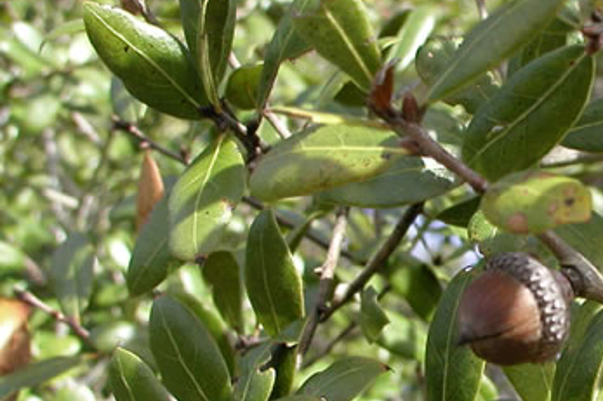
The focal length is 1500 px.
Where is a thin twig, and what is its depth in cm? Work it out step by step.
Pixel: (324, 280)
Edge pixels: (301, 358), (346, 207)
Span in pixels = √((346 − 301)² + (358 − 207)²) = 158 px
True span ≈ 3.1 cm
Distance = focal length × true span / span in pixels = 1500 × 3.1 / 158 = 29.4 cm
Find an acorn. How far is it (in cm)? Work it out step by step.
Pixel: (515, 311)
Edge pixels: (459, 341), (569, 283)
Span in pixels = √((569 − 459)² + (341 − 283)²) = 124 px
True span ≈ 1.7 cm
Distance = focal length × true span / span in pixels = 1500 × 1.7 / 124 = 20.6 cm
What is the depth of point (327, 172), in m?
0.202
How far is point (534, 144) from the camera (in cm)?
21.9
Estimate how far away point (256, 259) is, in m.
0.270
